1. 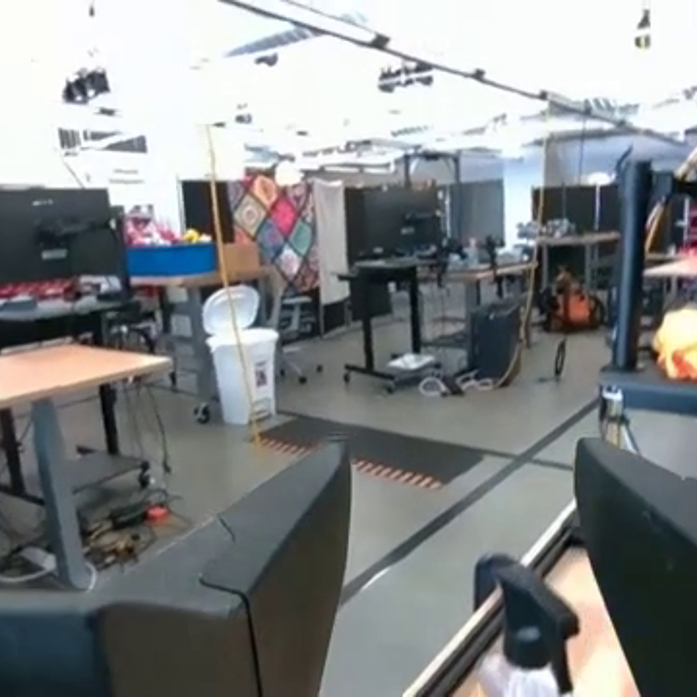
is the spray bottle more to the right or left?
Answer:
right
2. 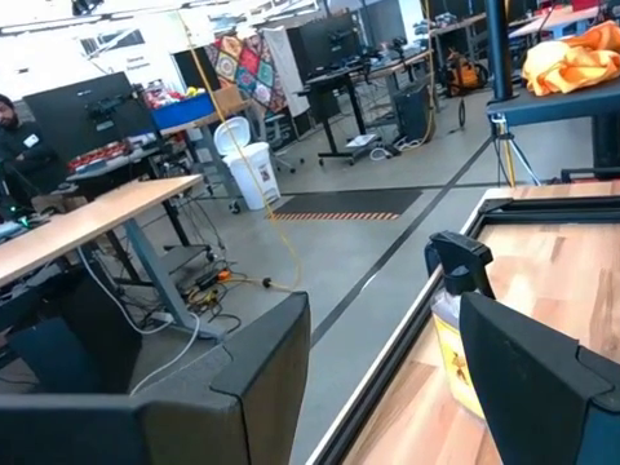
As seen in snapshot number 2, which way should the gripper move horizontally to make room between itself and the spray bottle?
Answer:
left
